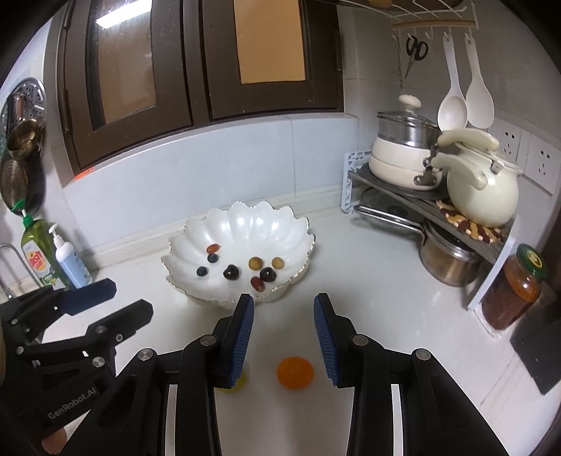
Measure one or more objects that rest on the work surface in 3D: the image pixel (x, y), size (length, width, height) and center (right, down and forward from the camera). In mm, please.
- orange fruit: [293, 372]; [43, 35, 35]; [17, 182, 223] mm

